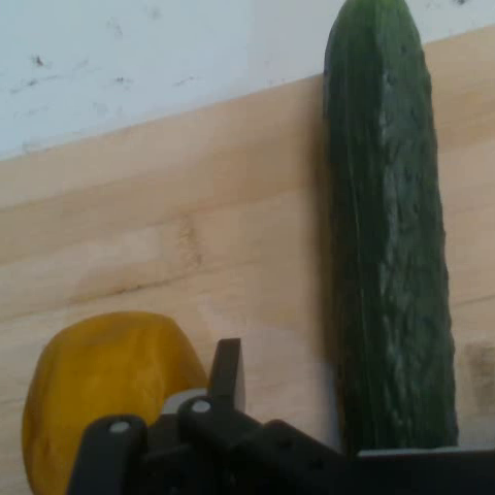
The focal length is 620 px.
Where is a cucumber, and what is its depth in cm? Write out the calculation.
Position in the image: (390, 275)
Endpoints: (330, 228), (442, 219)
Apparent size = sqrt((442 - 330)^2 + (228 - 219)^2) = 112 px
Actual size: about 3.6 cm
Depth = focal length * actual size / apparent size = 620 * 3.6 / 112 = 19.9 cm
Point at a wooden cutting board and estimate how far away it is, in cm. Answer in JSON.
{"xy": [182, 217], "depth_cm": 24.6}
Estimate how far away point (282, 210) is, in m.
0.240
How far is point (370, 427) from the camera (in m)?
0.186
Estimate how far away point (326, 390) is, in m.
0.222
